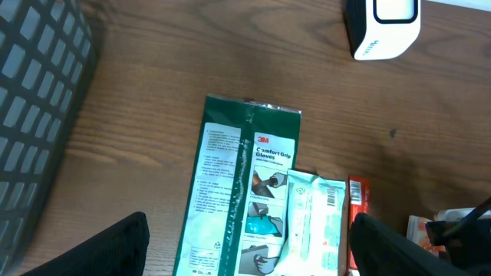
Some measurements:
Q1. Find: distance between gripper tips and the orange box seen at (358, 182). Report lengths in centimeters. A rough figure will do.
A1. About 31cm.

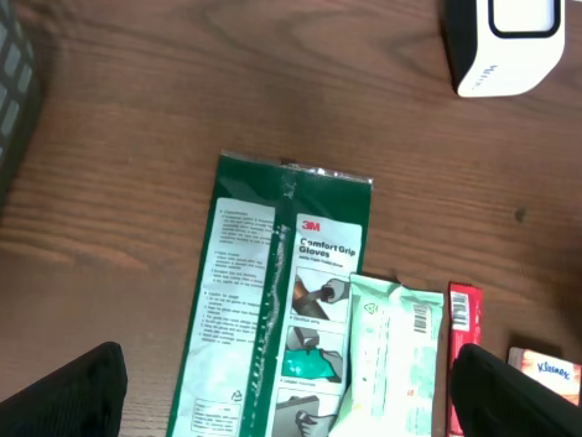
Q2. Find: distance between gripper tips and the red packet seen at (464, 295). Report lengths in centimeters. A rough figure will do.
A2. About 31cm.

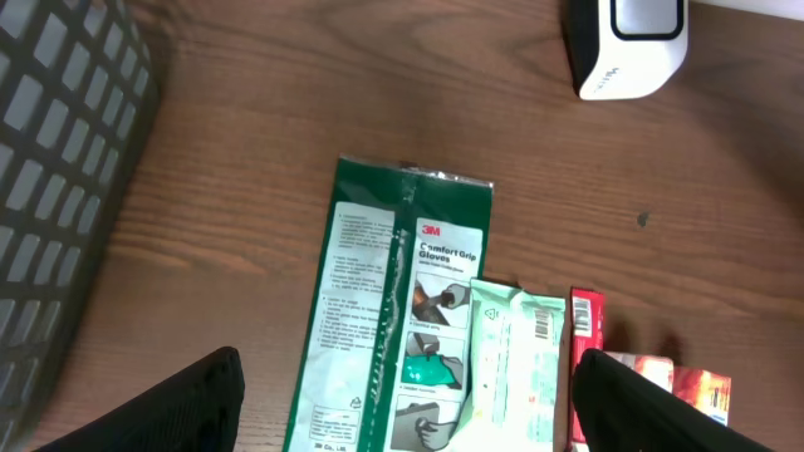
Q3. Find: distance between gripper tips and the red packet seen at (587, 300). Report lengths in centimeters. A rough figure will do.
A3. About 31cm.

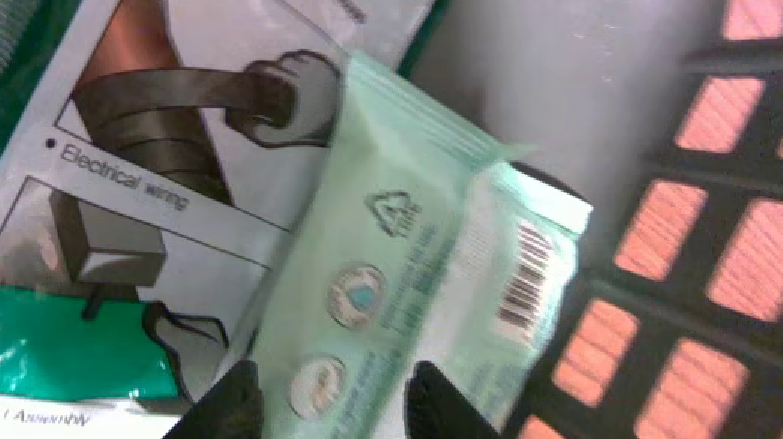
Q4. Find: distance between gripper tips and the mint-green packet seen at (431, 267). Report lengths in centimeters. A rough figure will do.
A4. About 3cm.

